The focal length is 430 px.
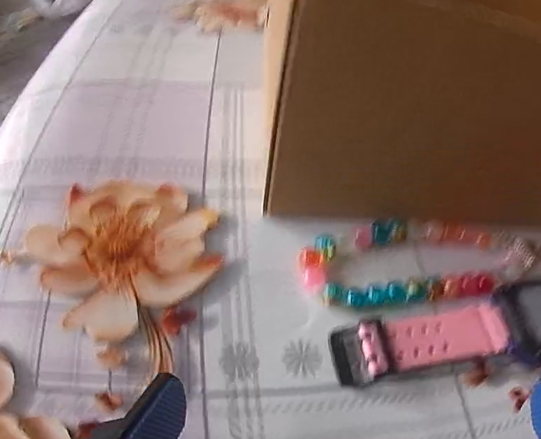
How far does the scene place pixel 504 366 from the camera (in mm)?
164

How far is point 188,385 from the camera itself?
0.15m

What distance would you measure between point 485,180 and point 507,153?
21 mm

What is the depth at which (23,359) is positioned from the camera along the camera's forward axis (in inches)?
5.73

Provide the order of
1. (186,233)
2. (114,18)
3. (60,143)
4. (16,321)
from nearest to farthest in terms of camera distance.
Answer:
(16,321), (186,233), (60,143), (114,18)

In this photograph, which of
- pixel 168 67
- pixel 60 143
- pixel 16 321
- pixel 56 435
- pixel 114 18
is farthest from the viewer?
pixel 114 18

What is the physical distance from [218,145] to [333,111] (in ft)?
0.30

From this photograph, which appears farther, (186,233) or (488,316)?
(186,233)

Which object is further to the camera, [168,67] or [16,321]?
[168,67]

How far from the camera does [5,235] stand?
18.3 centimetres

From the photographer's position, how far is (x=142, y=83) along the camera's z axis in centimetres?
27.4

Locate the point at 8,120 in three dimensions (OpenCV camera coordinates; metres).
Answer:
(-0.177, -0.068, 0.242)

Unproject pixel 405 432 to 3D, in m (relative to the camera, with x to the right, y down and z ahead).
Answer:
(0.049, 0.082, 0.144)

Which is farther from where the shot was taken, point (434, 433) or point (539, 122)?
point (539, 122)

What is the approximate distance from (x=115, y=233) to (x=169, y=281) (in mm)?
37

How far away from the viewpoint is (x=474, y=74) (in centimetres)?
14.9

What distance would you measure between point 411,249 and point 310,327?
70 millimetres

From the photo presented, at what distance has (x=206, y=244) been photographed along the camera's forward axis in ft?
0.64

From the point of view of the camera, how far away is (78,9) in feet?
4.38

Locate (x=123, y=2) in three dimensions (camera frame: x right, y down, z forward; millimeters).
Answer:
(-154, -215, 371)

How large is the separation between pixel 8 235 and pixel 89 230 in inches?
1.74

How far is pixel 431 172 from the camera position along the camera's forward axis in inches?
7.64

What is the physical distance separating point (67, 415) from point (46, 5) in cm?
162.4
